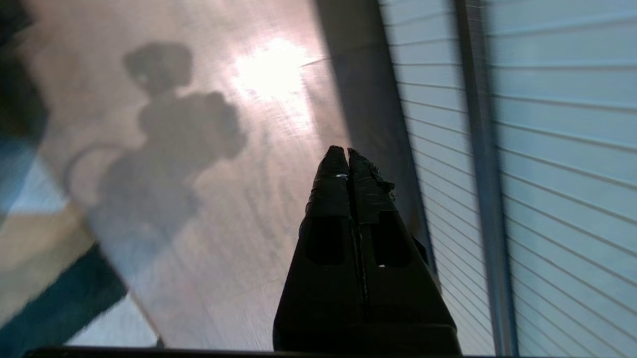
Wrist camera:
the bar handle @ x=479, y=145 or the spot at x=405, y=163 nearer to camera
The closer one is the bar handle @ x=479, y=145.
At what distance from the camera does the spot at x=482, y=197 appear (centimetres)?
29.1 cm, roughly.
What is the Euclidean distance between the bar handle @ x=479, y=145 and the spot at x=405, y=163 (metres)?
Straight line: 0.292 m.
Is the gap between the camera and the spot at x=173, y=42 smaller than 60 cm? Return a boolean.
true
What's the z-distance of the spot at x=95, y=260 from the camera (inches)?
18.8 in, roughly.
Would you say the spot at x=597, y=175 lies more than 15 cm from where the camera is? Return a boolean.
true
